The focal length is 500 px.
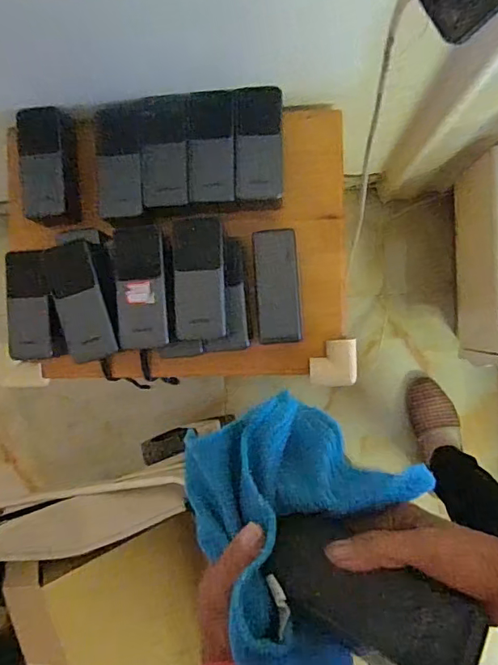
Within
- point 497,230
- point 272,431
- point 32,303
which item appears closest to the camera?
point 272,431

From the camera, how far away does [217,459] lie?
0.32 meters

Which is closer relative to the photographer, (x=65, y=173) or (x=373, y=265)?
(x=65, y=173)

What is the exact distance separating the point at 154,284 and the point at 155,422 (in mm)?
621

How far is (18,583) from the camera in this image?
0.66 meters

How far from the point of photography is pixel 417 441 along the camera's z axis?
1.07 meters

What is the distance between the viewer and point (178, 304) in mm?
543

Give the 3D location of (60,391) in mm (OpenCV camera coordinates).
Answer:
(-419, 130, 1120)

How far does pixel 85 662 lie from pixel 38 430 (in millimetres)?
588

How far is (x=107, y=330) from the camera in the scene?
546mm

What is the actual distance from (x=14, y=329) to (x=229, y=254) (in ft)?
0.92

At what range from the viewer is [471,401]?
1031 mm

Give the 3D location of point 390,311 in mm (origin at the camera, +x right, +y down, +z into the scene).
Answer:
(297, -45, 1054)

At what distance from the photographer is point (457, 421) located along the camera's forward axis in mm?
1034

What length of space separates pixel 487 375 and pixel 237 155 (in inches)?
28.49

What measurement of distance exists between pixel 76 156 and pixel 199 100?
16.9 cm

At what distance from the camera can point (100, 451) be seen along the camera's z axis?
110.5 centimetres

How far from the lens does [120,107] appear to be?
1.955 ft

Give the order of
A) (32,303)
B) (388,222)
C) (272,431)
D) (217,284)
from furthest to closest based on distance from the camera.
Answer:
(388,222), (32,303), (217,284), (272,431)

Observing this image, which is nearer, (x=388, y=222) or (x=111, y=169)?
(x=111, y=169)

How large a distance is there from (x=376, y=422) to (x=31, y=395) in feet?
2.50

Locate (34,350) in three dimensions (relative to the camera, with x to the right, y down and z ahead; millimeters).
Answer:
(-265, 22, 623)

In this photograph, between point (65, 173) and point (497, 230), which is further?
point (497, 230)
